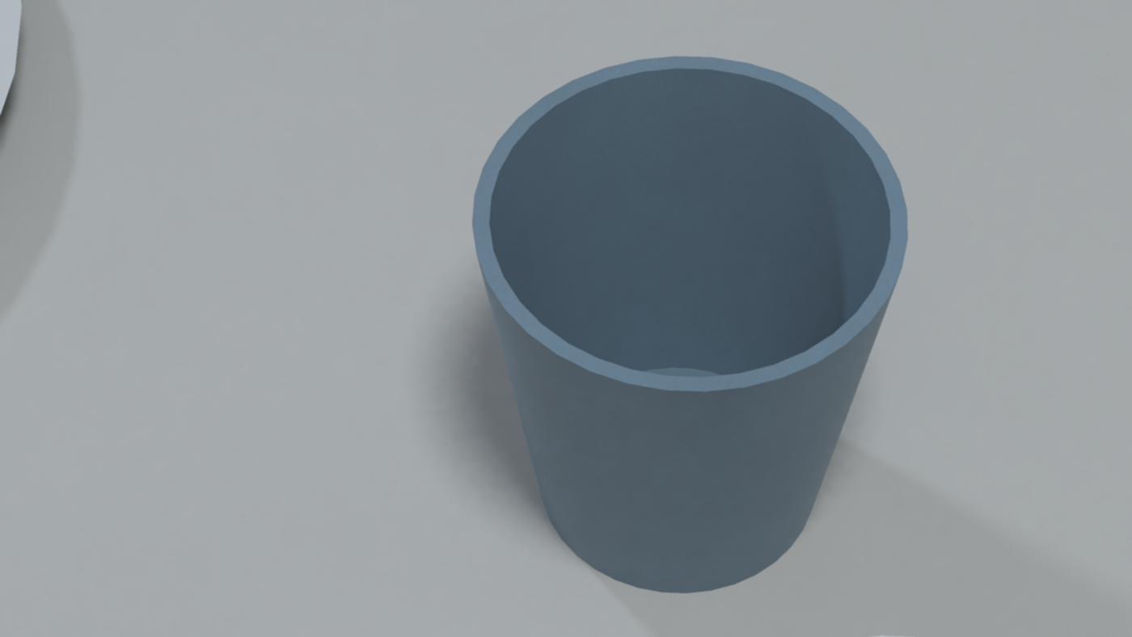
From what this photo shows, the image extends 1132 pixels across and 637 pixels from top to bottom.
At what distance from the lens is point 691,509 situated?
598 mm

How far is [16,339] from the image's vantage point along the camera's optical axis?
26.19 inches

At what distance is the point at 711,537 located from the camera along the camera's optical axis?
609 mm

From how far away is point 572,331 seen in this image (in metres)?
0.636

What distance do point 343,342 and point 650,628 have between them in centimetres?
9.0

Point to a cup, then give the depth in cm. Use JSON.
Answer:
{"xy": [686, 280], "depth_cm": 64.0}

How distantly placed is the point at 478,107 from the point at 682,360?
82mm

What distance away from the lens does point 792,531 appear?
0.627m

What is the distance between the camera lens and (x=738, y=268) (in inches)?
25.00

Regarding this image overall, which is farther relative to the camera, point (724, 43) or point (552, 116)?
point (724, 43)

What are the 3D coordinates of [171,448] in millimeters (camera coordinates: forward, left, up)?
(649, 76, -25)

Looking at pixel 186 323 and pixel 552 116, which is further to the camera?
pixel 186 323

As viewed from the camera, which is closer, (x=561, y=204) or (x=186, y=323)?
(x=561, y=204)

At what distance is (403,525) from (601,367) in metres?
0.089

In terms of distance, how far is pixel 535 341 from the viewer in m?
0.568

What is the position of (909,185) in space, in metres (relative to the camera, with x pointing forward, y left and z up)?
(0.690, -0.070, 0.027)

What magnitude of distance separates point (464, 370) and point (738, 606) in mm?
76

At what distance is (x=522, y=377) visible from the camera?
58.8cm
